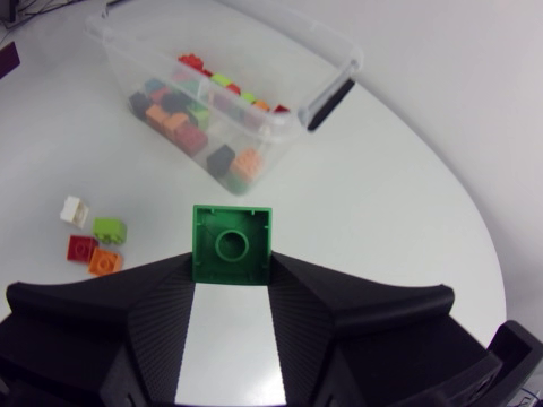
<question>Planning a pinch grasp on the dark green brick: how wide is it in mm?</question>
<answer>30 millimetres.</answer>
<question>Along the viewing direction, how far away is the dark green brick in mm?</question>
<answer>100 millimetres.</answer>
